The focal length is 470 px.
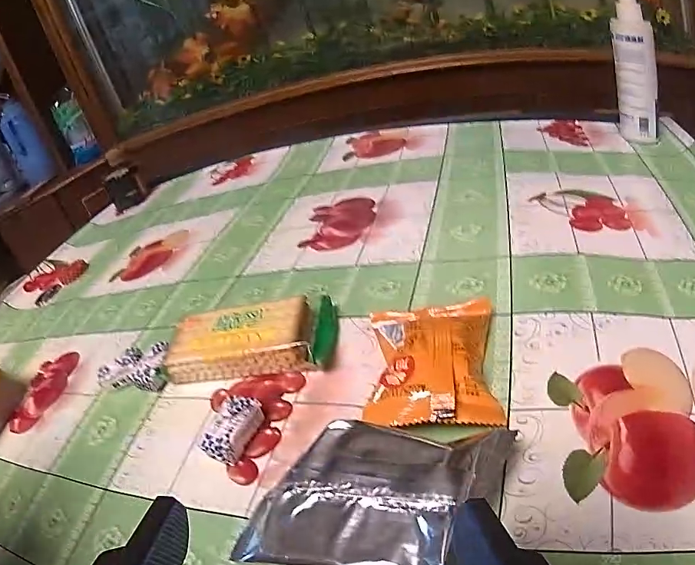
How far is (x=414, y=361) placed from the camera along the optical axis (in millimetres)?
206

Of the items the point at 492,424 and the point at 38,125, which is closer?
the point at 492,424

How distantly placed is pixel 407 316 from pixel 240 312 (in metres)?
0.099

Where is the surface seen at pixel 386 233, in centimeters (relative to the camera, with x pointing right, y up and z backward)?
(2.9, 3.7, -35.5)

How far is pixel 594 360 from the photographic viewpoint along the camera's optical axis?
20.8 cm

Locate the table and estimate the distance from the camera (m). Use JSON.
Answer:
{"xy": [650, 281], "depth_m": 0.245}

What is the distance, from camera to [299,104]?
1198 millimetres

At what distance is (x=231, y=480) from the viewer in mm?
201

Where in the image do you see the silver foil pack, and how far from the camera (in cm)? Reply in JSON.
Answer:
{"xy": [382, 505], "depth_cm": 14.9}

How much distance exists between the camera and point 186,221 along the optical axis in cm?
50.3

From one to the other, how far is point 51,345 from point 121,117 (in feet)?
4.189

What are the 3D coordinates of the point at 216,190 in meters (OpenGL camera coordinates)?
(-0.156, 0.116, -0.559)

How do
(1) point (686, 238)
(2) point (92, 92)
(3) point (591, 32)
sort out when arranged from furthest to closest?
(2) point (92, 92) → (3) point (591, 32) → (1) point (686, 238)

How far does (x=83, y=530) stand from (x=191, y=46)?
132.5cm

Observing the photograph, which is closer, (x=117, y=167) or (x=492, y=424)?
(x=492, y=424)

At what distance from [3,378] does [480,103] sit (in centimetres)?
112.8

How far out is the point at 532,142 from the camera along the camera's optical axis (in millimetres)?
449

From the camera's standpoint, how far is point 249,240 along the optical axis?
0.410 metres

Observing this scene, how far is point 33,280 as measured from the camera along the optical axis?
513mm
